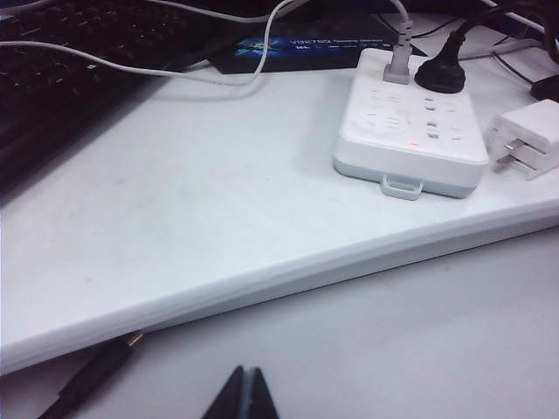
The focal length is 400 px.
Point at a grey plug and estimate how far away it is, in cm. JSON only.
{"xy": [398, 64], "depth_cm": 30.8}
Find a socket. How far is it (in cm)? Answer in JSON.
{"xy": [410, 121], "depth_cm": 25.9}
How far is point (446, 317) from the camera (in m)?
0.23
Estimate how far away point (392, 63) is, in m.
0.31
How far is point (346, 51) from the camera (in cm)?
41.4
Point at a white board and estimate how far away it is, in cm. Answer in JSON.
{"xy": [191, 218], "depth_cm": 21.0}
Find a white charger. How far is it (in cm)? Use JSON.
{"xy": [526, 137], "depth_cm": 26.3}
